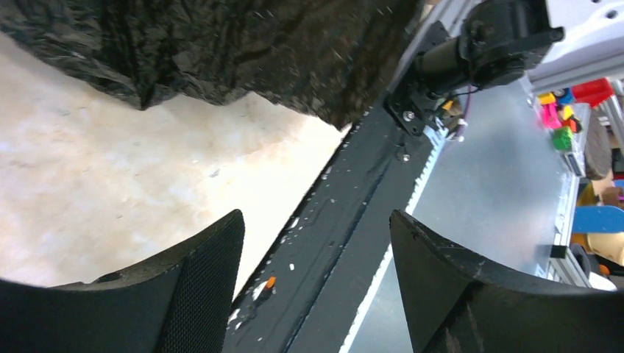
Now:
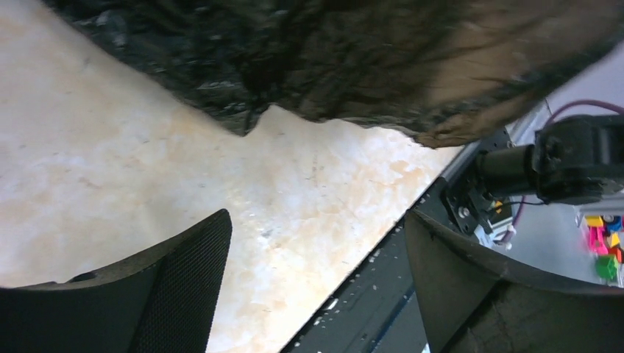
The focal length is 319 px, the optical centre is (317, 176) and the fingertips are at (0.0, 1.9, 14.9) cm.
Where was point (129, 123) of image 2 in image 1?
[42, 100]
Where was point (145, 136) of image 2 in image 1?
[64, 109]
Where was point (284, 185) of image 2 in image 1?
[220, 126]
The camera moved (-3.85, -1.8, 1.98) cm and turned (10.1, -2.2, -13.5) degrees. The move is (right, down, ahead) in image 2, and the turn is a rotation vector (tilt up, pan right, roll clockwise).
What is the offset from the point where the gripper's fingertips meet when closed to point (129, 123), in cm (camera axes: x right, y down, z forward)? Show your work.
Match in image 1: (42, 100)
Lens distortion: small
Without the rotation = (42, 100) rotated by (-10.1, 2.2, 13.5) degrees = (90, 103)
Shift in x = 90 - 129 = -39 px
Pixels from centre = 90 - 317 = -227 px
Depth = (focal length * move right - pixels from centre * move ahead) / shift = (319 * (-3.85) - (-227) * 1.98) / (-39) = (-1228.15 - (-449.46)) / (-39) = -778.69 / (-39) = 20.0 cm
Right of the camera = (x - centre x) * depth / focal length = (129 - 317) * 20.0 / 319 = -11.8 cm
Down from the camera = (y - centre y) * depth / focal length = (123 - 176) * 20.0 / 319 = -3.3 cm
Offset = (right, down, depth) - fingertips = (-11.8, -3.3, 20.0) - (0.0, 1.9, 14.9) = (-11.8, -5.2, 5.1) cm
Between the fingers? no
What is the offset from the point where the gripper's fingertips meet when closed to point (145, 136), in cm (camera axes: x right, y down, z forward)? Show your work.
Match in image 1: (64, 109)
Lens distortion: small
Without the rotation = (64, 109) rotated by (-10.1, 2.2, 13.5) degrees = (106, 115)
Shift in x = 106 - 145 = -39 px
Pixels from centre = 106 - 317 = -211 px
Depth = (focal length * move right - pixels from centre * move ahead) / shift = (319 * (-3.85) - (-211) * 1.98) / (-39) = (-1228.15 - (-417.78)) / (-39) = -810.37 / (-39) = 20.8 cm
Right of the camera = (x - centre x) * depth / focal length = (145 - 317) * 20.8 / 319 = -11.2 cm
Down from the camera = (y - centre y) * depth / focal length = (136 - 176) * 20.8 / 319 = -2.6 cm
Offset = (right, down, depth) - fingertips = (-11.2, -2.6, 20.8) - (0.0, 1.9, 14.9) = (-11.2, -4.5, 5.9) cm
Between the fingers? no
